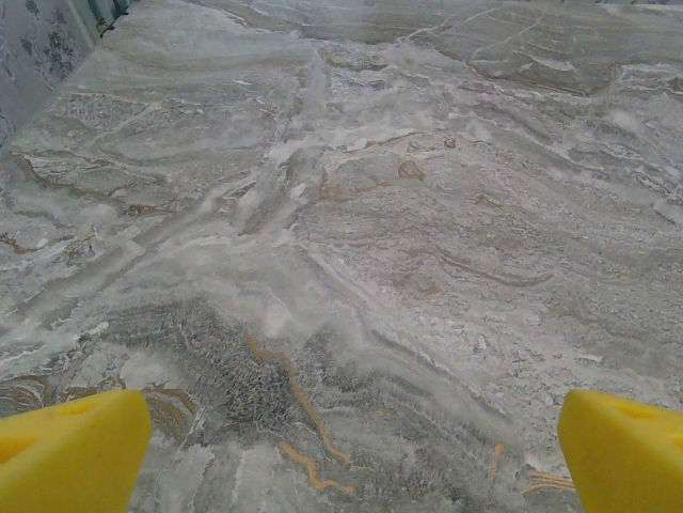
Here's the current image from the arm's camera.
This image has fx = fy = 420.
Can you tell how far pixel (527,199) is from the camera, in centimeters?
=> I'd estimate 21.3 centimeters.
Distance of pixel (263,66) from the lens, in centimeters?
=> It's roughly 29.4 centimeters from the lens.
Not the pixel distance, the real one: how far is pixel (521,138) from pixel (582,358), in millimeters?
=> Best guess: 136 millimeters.
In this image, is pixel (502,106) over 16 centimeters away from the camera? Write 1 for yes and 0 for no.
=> 1
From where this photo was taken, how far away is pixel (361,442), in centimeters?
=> 14.4 centimeters.
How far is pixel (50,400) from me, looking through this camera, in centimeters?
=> 15.4 centimeters from the camera.
